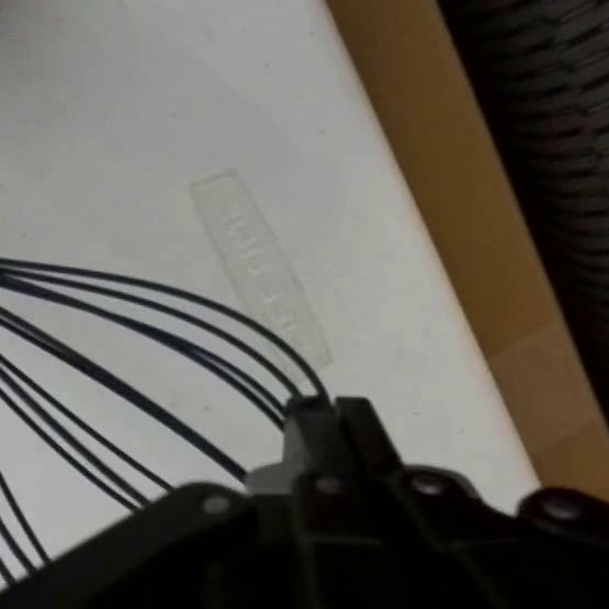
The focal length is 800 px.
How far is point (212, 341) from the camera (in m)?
0.28
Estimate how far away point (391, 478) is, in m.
0.13
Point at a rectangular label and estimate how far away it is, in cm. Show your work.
Pixel: (239, 232)
Opposite edges: (213, 177), (301, 356)
Size in pixels = sqrt((301 - 213)**2 + (356 - 177)**2) = 199 px
True size ~ 6.9 cm
Distance = focal length * true size / size in pixels = 800 * 6.9 / 199 = 27.7 cm
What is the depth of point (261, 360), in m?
0.28
